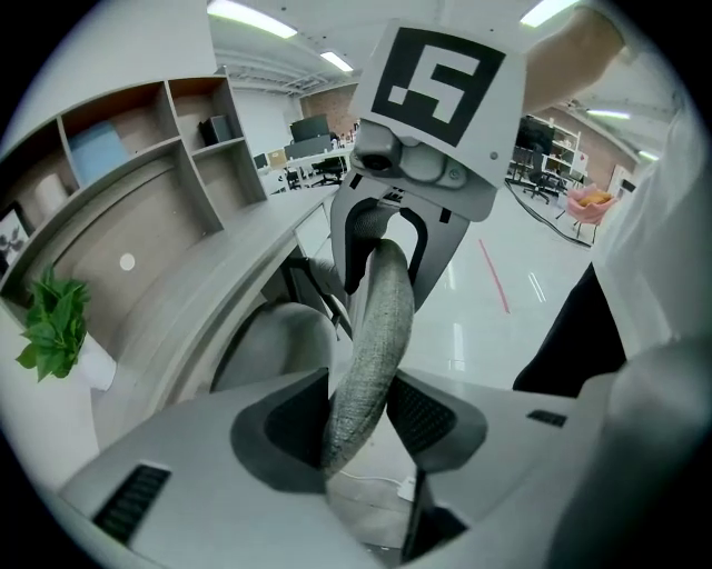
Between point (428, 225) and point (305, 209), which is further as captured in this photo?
point (305, 209)

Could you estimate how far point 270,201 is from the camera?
0.602m

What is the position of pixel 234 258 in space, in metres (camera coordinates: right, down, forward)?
(-0.272, -0.059, 0.325)

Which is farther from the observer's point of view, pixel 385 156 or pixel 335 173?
pixel 335 173

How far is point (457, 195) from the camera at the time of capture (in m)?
0.083

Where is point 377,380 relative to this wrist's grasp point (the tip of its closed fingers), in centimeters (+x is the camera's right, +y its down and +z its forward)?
(0.3, -0.5, -3.3)

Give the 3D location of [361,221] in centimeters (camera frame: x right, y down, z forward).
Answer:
(0.4, -5.3, 13.5)

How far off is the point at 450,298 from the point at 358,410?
1.142 m

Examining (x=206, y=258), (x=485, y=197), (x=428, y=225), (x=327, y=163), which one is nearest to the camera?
(x=485, y=197)

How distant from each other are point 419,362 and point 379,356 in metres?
0.863

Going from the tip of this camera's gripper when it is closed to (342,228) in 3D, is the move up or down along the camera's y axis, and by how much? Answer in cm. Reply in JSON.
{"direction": "up", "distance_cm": 10.0}

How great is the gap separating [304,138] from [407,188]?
2.994m

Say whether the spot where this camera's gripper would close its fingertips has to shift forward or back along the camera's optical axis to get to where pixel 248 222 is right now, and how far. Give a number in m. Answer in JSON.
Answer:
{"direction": "forward", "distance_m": 0.364}

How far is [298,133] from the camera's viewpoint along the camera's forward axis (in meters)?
1.965

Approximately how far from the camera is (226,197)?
1.823ft

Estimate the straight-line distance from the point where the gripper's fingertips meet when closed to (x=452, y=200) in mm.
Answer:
118

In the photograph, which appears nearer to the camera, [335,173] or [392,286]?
[392,286]

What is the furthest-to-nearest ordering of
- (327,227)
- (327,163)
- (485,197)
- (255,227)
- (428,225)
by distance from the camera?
(327,163) > (327,227) > (255,227) > (428,225) > (485,197)

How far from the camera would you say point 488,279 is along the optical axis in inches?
41.99

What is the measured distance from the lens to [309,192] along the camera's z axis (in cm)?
59.5

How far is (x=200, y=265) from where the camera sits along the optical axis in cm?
33.9

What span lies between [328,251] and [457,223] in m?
0.625

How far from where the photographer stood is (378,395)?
2.91 inches

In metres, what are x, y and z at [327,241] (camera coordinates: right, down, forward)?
(-0.116, -0.176, 0.668)

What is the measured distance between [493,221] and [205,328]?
2.483 metres

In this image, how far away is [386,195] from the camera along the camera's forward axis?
11.4 centimetres

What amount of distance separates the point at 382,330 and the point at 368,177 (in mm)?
104
